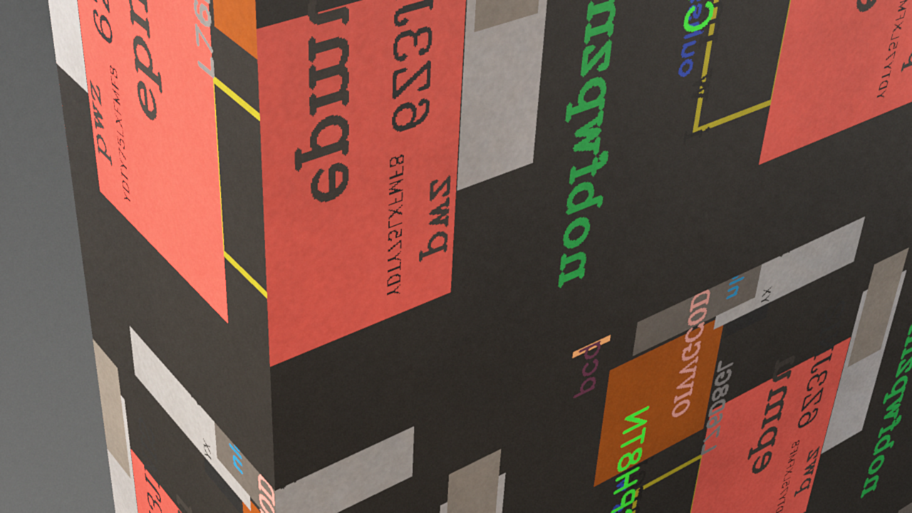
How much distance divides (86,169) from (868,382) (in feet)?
0.478

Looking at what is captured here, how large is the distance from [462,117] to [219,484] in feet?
0.204

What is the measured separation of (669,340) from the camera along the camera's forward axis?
211mm

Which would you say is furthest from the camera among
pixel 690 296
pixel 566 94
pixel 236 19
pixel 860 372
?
pixel 860 372

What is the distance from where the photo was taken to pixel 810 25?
0.193 metres

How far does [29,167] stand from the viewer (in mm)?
472

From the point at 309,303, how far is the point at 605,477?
0.250 ft

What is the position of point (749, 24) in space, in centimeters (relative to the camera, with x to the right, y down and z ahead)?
(3.8, -3.0, 18.5)

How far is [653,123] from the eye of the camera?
0.599 feet

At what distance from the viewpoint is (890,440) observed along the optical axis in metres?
0.279

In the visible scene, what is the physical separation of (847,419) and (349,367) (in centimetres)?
12.5

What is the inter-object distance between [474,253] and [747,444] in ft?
0.292

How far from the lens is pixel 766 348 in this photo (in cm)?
23.0

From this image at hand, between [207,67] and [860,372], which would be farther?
[860,372]

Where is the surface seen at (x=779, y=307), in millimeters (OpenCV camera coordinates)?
(51, 8, 226)

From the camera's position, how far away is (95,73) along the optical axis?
17.7 cm

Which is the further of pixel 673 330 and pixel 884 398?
pixel 884 398

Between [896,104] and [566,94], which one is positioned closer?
[566,94]

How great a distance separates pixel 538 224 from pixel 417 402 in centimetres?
2.7

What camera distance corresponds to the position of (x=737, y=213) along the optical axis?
0.205m

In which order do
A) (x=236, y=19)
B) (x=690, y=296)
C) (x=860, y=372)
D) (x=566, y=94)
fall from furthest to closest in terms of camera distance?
(x=860, y=372), (x=690, y=296), (x=566, y=94), (x=236, y=19)

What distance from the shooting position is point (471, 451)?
194mm

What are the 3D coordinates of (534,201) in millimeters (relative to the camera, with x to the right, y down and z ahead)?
(10, -7, 176)
